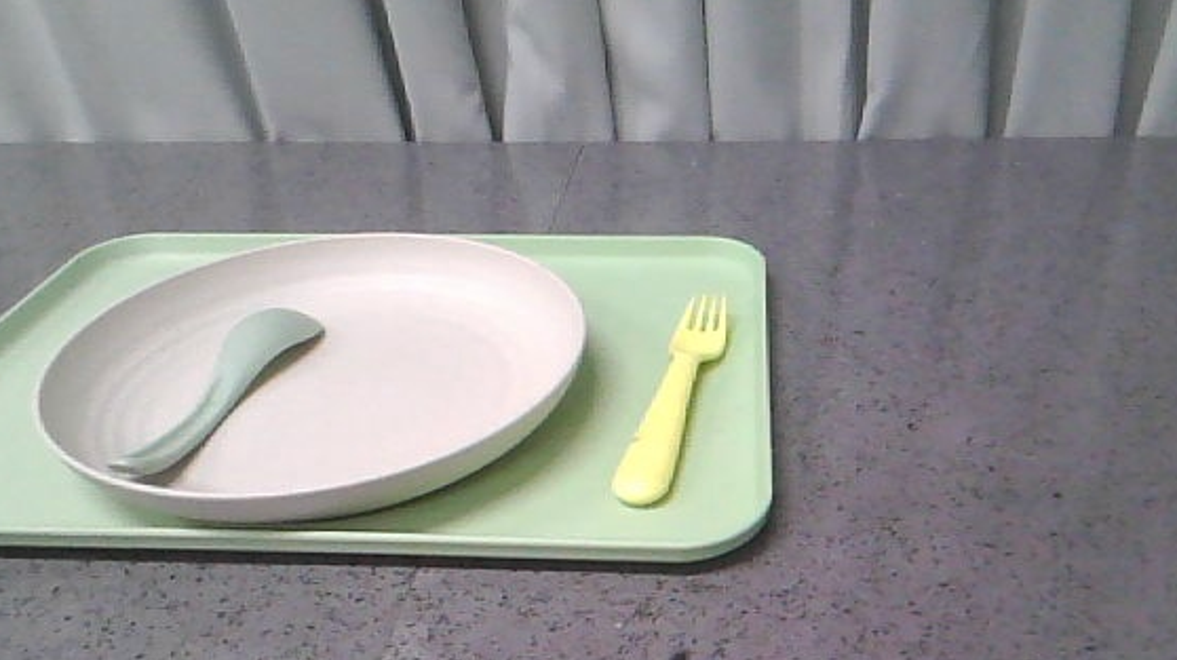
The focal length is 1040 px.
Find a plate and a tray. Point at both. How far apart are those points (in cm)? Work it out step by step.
Plate: pixel (448, 351), depth ≈ 48.6 cm
Tray: pixel (541, 505), depth ≈ 39.5 cm
Offset in the image plane ≈ 8.7 cm
Depth offset = 48.6 - 39.5 = 9.1 cm
Distance = √(offset in the image plane² + depth offset²) = √(8.7² + 9.1²) = 12.6 cm
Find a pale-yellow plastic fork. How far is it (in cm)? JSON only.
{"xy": [644, 477], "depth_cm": 39.7}
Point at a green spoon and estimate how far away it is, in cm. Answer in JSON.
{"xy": [264, 332], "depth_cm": 47.6}
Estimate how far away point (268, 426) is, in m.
0.438
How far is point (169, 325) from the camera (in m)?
0.489
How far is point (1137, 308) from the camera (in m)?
0.511
